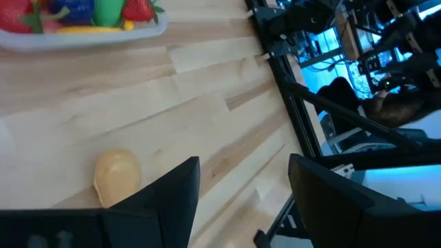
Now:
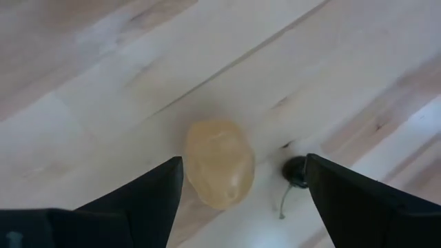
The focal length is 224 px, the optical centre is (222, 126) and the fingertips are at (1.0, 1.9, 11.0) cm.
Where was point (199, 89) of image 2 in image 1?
[108, 136]
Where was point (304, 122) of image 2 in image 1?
[171, 166]
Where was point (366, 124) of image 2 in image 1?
[208, 171]
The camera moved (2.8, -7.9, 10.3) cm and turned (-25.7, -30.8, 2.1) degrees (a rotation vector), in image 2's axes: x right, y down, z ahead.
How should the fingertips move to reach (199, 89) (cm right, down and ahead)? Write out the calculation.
Match in image 1: (108, 136)
Lens distortion: small
Corrected for the turn = (108, 136) rotated by (25.7, 30.8, -2.1) degrees = (234, 35)
Parallax in y = 35 - 89 = -54 px
Pixels from centre = 35 - 126 = -91 px
Depth = (focal length · move down - pixels from centre · move ahead) / parallax = (224 · (-7.9) - (-91) · 10.3) / (-54) = (-1769.6 - (-937.3)) / (-54) = -832.3 / (-54) = 15.4 cm
Right of the camera = (x - centre x) · depth / focal length = (199 - 222) · 15.4 / 224 = -1.6 cm
Down from the camera = (y - centre y) · depth / focal length = (89 - 126) · 15.4 / 224 = -2.5 cm
Offset = (right, down, depth) - fingertips = (-1.6, -2.5, 15.4) - (1.0, 1.9, 11.0) = (-2.6, -4.4, 4.4) cm
Between the fingers? no
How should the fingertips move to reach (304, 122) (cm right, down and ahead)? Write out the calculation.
Match in image 1: (171, 166)
Lens distortion: small
Corrected for the turn = (171, 166) rotated by (25.7, 30.8, -2.1) degrees = (297, 60)
Parallax in y = 60 - 122 = -62 px
Pixels from centre = 60 - 126 = -66 px
Depth = (focal length · move down - pixels from centre · move ahead) / parallax = (224 · (-7.9) - (-66) · 10.3) / (-62) = (-1769.6 - (-679.8)) / (-62) = -1089.8 / (-62) = 17.6 cm
Right of the camera = (x - centre x) · depth / focal length = (304 - 222) · 17.6 / 224 = 6.4 cm
Down from the camera = (y - centre y) · depth / focal length = (122 - 126) · 17.6 / 224 = -0.3 cm
Offset = (right, down, depth) - fingertips = (6.4, -0.3, 17.6) - (1.0, 1.9, 11.0) = (5.4, -2.2, 6.6) cm
Between the fingers? no
